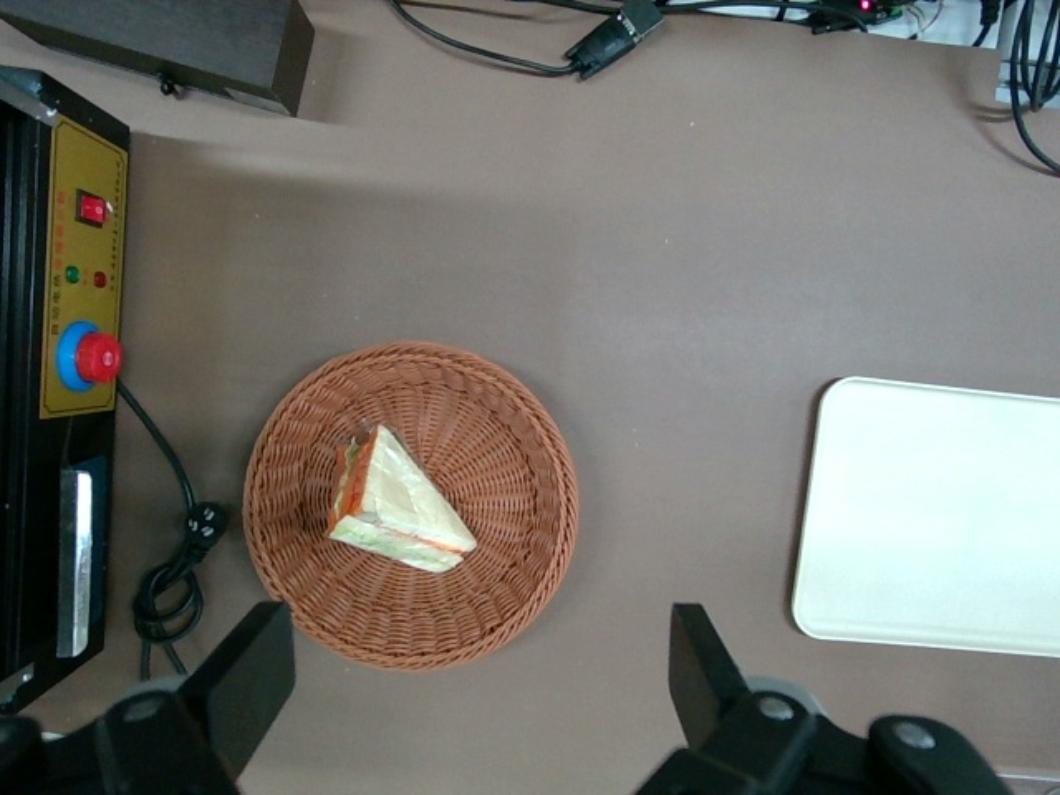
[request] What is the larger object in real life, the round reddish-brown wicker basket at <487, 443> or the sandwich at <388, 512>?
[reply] round reddish-brown wicker basket
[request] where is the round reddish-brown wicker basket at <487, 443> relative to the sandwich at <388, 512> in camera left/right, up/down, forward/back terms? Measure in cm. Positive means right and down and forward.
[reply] [7.0, -4.8, 10.0]
